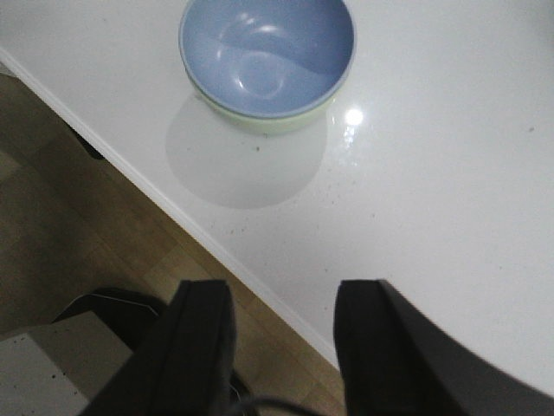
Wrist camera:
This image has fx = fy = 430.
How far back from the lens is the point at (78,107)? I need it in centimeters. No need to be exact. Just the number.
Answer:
38
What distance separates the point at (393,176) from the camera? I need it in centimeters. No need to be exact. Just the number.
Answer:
36
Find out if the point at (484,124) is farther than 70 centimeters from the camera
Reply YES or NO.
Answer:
NO
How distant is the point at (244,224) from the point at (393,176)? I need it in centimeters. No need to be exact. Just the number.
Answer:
13
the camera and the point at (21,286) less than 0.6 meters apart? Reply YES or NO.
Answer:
NO
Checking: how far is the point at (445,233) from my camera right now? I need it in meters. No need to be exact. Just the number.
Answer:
0.34
